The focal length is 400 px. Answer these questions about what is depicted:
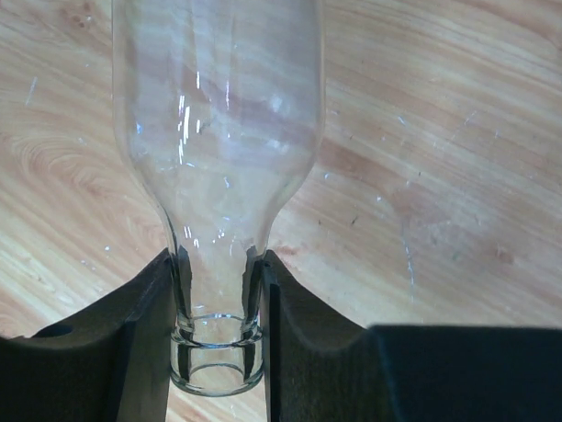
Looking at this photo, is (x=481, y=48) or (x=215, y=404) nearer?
(x=481, y=48)

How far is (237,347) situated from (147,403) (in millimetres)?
37

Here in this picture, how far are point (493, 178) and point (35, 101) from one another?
0.936 ft

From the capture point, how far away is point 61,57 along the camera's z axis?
0.246 meters

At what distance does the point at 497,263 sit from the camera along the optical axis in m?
0.204

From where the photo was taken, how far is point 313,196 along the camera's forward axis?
0.220 metres

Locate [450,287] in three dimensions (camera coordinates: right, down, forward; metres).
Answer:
(0.085, 0.039, 0.211)

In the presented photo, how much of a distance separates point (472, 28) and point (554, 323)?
0.470ft

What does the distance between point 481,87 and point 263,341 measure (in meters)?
0.152

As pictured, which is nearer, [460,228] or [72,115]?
[460,228]

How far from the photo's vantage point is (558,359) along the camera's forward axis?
3.5 cm

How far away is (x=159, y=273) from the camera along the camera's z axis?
4.37 inches

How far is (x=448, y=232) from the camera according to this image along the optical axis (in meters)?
0.206

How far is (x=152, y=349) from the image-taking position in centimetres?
9.6

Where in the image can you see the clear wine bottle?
(218,126)

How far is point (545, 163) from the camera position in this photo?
19.1 cm

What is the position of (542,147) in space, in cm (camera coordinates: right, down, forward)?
(11.6, -2.9, 19.0)

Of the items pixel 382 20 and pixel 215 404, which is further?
pixel 215 404
